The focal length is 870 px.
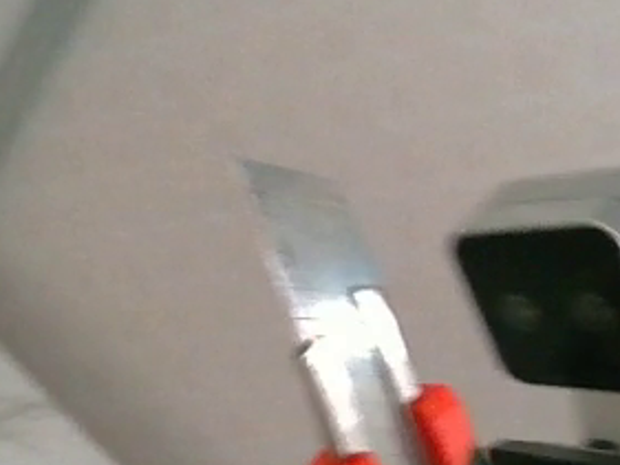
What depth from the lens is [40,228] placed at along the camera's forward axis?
2.596ft

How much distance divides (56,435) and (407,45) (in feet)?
1.37

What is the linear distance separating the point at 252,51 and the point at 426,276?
226 mm

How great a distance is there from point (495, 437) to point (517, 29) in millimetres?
303

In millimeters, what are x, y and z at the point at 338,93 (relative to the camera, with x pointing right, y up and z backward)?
(22, 106, -684)

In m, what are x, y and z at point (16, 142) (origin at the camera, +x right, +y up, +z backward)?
(-0.266, 0.080, -0.794)

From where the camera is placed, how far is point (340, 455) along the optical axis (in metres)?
0.12

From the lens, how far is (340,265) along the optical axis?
0.13 metres

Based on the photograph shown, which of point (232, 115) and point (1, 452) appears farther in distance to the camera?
point (232, 115)

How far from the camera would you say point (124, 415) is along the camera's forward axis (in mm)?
771

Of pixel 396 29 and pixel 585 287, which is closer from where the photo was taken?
pixel 585 287

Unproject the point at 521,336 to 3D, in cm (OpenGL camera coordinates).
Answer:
(4.6, -2.3, -18.5)

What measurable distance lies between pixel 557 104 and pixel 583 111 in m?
0.02

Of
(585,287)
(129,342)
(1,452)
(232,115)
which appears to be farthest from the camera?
(129,342)

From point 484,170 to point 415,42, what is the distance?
107 millimetres

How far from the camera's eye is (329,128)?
2.258 feet

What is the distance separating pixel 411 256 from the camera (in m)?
0.67

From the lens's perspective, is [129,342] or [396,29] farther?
[129,342]

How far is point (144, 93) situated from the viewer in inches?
29.30

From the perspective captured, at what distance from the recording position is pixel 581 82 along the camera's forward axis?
2.031 ft

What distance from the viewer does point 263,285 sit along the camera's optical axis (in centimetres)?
71.8

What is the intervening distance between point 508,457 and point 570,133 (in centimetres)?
45.9

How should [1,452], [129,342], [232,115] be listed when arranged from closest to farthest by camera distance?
[1,452] < [232,115] < [129,342]
